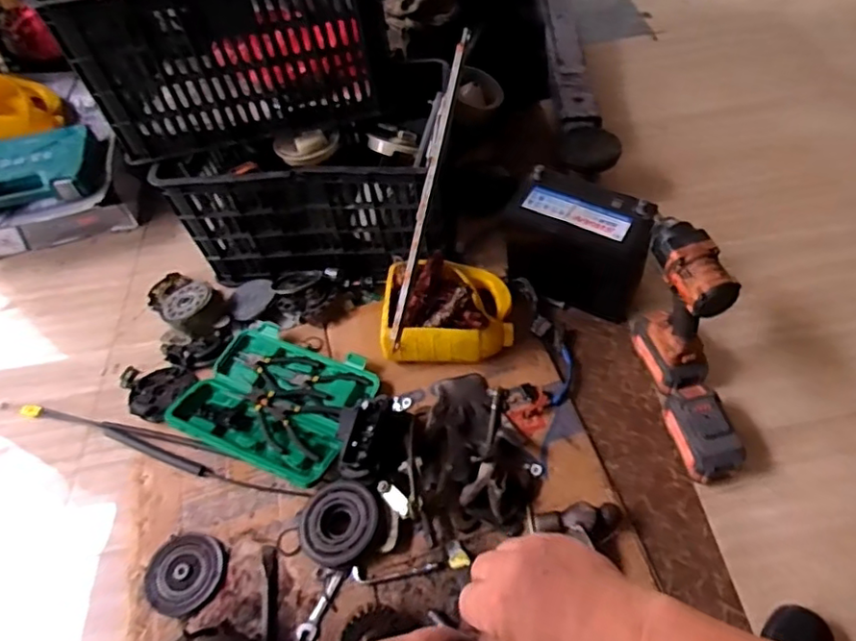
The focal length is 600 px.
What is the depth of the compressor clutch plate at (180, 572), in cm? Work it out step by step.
Opposite edges: (185, 533), (185, 620)
Real size ≈ 12.6 cm
Apparent size = 620 - 533 = 87 px
Depth = focal length * real size / apparent size = 600 * 12.6 / 87 = 86.9 cm
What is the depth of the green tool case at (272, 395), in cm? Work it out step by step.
Opposite edges: (181, 393), (336, 461)
Real size ≈ 28.5 cm
Apparent size = sqrt((336 - 181)^2 + (461 - 393)^2) = 169 px
Depth = focal length * real size / apparent size = 600 * 28.5 / 169 = 101.2 cm
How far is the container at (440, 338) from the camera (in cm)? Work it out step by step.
Opposite edges: (381, 313), (511, 313)
Real size ≈ 22.5 cm
Apparent size = 511 - 381 = 130 px
Depth = focal length * real size / apparent size = 600 * 22.5 / 130 = 103.8 cm
